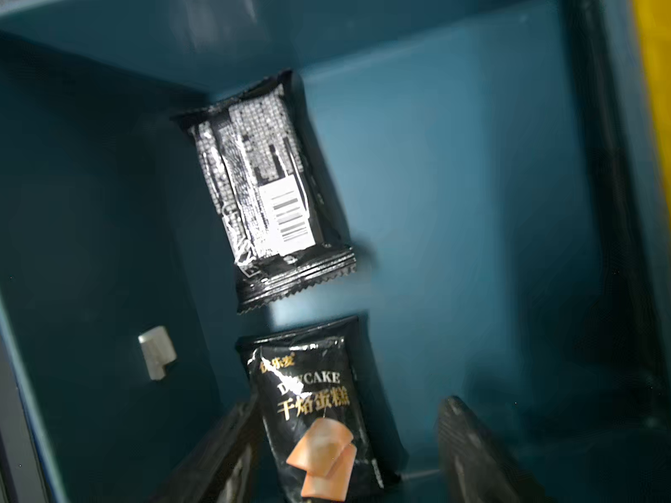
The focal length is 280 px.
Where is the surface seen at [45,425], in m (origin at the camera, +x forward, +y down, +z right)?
(0.071, 0.039, -0.069)

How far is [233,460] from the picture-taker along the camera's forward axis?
7.9 centimetres

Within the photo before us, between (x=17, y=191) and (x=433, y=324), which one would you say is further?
(x=433, y=324)

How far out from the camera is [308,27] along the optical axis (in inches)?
3.96

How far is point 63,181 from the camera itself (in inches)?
3.52

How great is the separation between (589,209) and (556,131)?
0.04 metres

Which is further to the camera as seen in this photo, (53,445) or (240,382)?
(240,382)

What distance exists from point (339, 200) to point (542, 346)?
0.364ft

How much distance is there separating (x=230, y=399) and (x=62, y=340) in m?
0.07

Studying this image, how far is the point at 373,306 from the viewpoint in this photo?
12.8 cm

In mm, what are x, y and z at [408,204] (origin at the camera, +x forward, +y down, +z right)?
(124, -20, 33)

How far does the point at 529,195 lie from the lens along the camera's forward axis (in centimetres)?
12.0

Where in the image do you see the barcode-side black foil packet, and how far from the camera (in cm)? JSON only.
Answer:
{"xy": [268, 192], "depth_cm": 11.7}

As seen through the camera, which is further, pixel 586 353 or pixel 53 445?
pixel 586 353

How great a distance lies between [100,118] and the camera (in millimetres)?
108

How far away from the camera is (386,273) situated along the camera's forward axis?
127 mm

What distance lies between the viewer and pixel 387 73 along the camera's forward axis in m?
0.12

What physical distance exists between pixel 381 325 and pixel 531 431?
0.08 m

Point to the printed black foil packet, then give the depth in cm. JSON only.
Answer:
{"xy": [325, 418], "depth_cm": 11.9}
